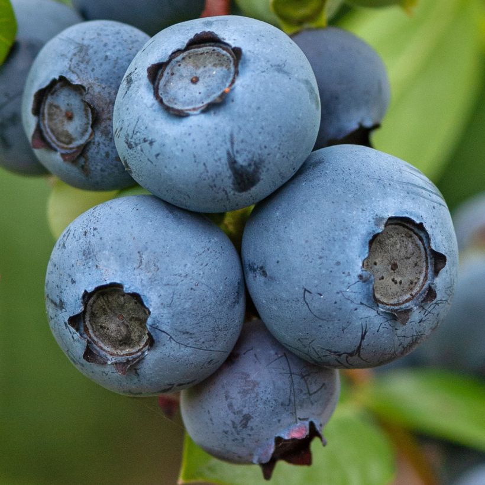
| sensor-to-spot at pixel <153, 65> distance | 7.0 centimeters |
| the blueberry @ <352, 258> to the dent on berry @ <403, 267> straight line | 0.5 centimeters |
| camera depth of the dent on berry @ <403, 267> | 7.1 centimeters |
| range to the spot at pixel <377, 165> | 7.3 centimeters |
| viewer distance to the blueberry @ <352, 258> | 6.9 centimeters |
